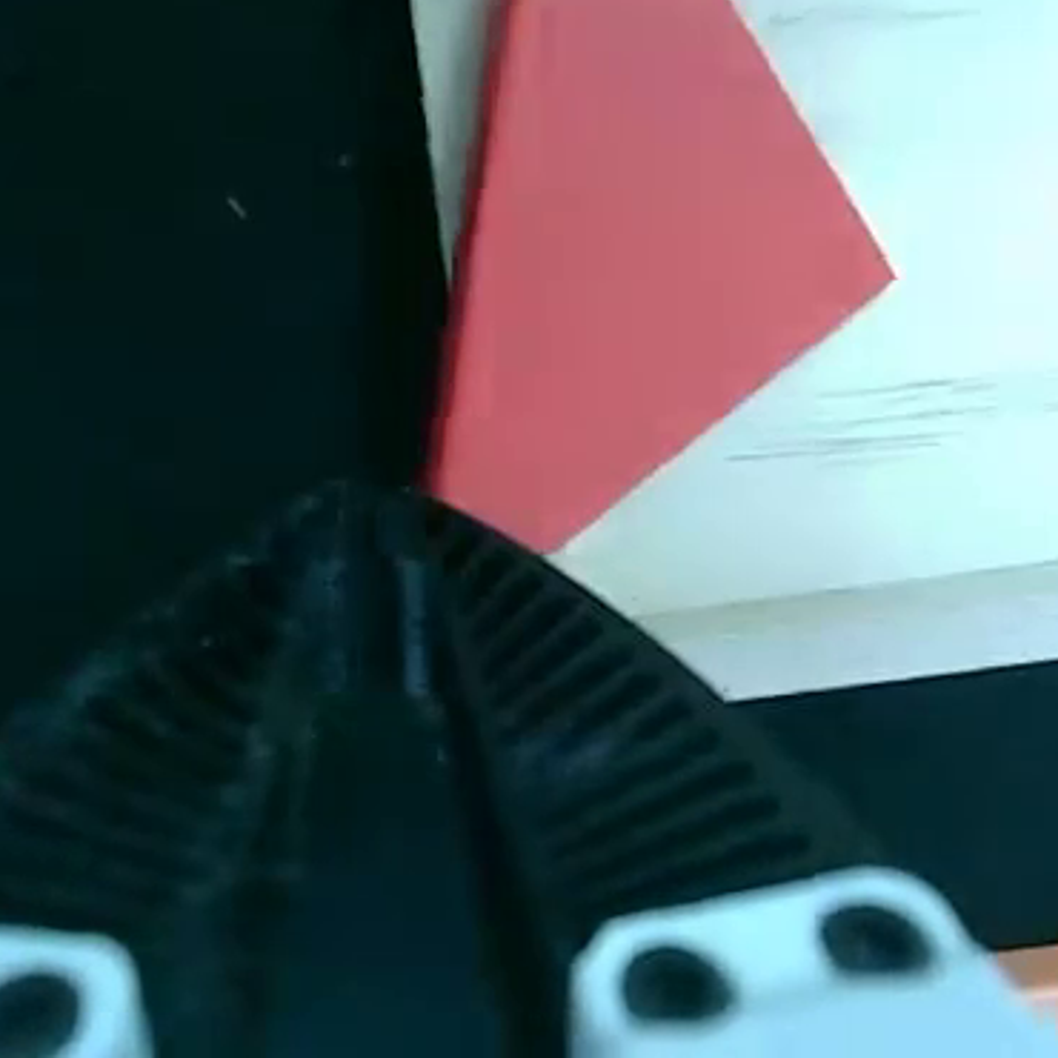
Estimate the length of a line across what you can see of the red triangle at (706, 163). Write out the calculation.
Real span ≈ 4.1 cm
Edges: (478, 131), (841, 183)
Span in pixels = sqrt((841 - 478)^2 + (183 - 131)^2) = 367 px
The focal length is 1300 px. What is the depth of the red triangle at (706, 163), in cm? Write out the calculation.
Distance = focal length * real span / span in pixels = 1300 * 4.1 / 367 = 14.5 cm
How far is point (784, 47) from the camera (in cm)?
14.4
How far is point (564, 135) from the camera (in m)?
0.14
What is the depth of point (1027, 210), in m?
0.15
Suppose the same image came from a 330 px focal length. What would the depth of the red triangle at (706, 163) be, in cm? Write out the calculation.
Distance = focal length * real span / span in pixels = 330 * 4.1 / 367 = 3.7 cm
